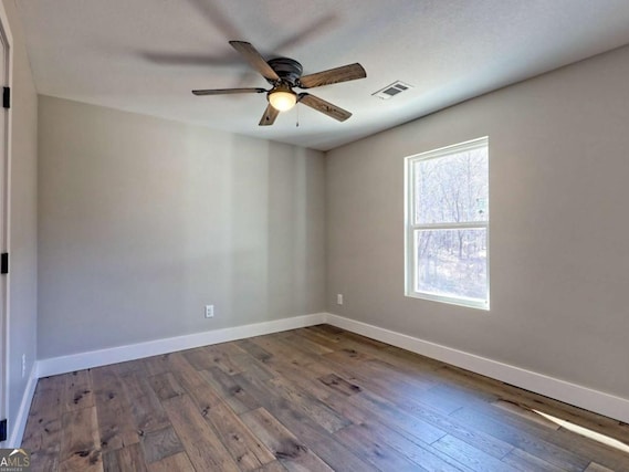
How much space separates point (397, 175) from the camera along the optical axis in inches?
142

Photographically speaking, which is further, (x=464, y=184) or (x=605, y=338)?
(x=464, y=184)

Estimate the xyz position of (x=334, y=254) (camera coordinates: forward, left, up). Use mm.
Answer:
(4493, -276, -261)

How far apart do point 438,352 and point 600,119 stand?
7.44 ft

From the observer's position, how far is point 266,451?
1.82m

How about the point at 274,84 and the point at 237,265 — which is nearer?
the point at 274,84

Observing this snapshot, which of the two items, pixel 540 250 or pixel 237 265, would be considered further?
pixel 237 265

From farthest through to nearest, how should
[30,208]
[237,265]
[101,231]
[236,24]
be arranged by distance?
[237,265] → [101,231] → [30,208] → [236,24]

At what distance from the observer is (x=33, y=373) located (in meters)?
2.58

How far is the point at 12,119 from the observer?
5.73 feet

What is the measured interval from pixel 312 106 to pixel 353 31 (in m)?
0.62

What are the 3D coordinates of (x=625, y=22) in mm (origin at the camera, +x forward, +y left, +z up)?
(1893, -1810, 1243)

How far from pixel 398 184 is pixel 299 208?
1.41 meters

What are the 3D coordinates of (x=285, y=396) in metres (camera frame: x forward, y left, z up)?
(2.46, 0.22, -1.21)

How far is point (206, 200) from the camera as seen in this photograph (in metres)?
3.61

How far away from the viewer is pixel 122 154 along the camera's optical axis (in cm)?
314

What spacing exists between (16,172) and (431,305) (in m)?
3.38

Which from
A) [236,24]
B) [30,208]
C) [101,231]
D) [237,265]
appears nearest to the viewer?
[236,24]

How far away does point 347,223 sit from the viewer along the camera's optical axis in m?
4.27

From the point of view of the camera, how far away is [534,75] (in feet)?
8.17

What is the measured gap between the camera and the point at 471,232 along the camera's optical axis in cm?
300

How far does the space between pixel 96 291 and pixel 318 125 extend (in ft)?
9.01

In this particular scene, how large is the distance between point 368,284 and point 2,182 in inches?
131
